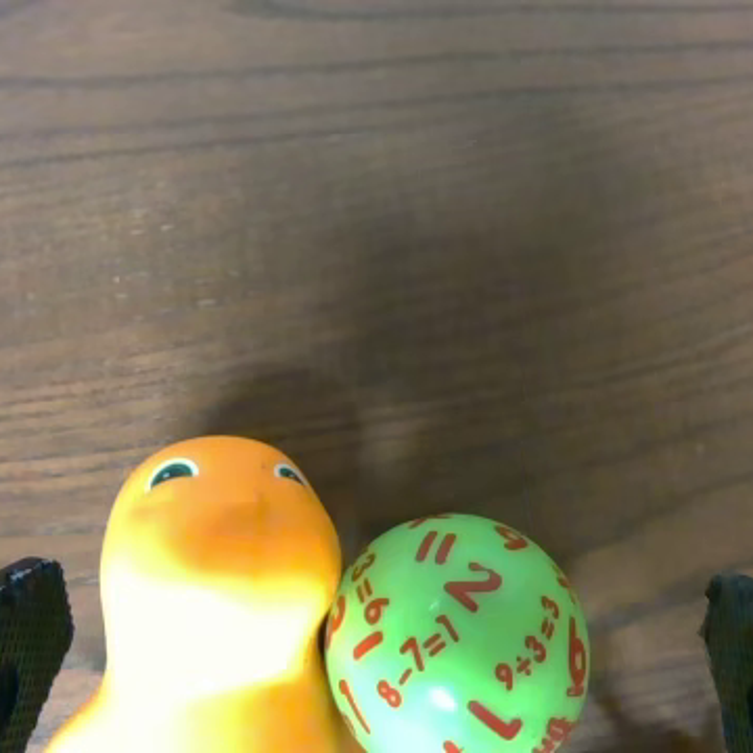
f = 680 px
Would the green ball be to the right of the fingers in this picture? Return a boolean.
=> true
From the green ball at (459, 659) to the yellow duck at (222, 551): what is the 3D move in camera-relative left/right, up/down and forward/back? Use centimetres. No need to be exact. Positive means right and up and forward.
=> -5, +2, +1
